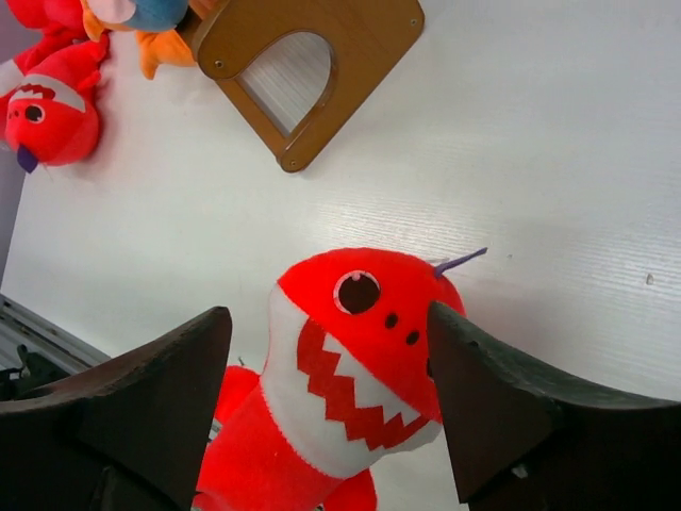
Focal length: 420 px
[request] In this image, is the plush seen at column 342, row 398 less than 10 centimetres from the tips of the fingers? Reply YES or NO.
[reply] YES.
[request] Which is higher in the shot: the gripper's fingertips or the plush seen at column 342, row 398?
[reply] The gripper's fingertips.
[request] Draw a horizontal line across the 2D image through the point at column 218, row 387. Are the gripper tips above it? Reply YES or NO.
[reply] YES.
